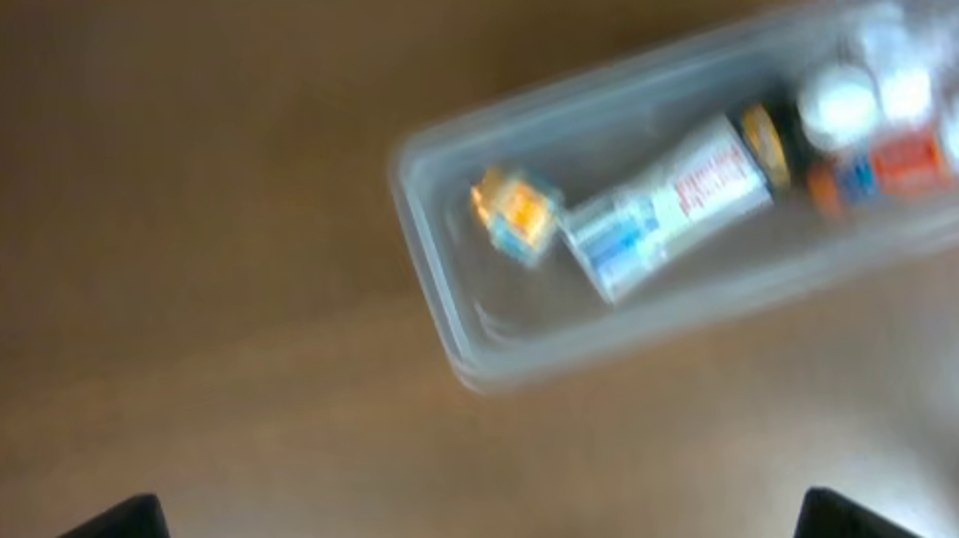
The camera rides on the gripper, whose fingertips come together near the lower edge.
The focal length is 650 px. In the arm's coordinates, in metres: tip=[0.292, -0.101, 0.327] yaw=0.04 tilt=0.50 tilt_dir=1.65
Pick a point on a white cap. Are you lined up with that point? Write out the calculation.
White cap: at (836, 96)
Spot straight below the gripper: (498, 371)
Offset right in the picture ≈ 0.178 m
Offset up in the picture ≈ 0.154 m
Picture right, in the arm's axes = (cos(yaw), sin(yaw)) = (cos(0.04), sin(0.04)) = (0.999, 0.040)
Picture up, in the arm's axes = (-sin(yaw), cos(yaw)) = (-0.040, 0.999)
Move = offset right * picture right + offset up * picture up = 0.178 * (0.999, 0.040) + 0.154 * (-0.040, 0.999) = (0.172, 0.161) m
New position = tip + move = (0.292, -0.101) + (0.172, 0.161) = (0.464, 0.060) m
Length of the move = sqrt(0.172^2 + 0.161^2) = 0.236 m
Lined up (within 0.02 m)? 0.236 >= 0.02, so no
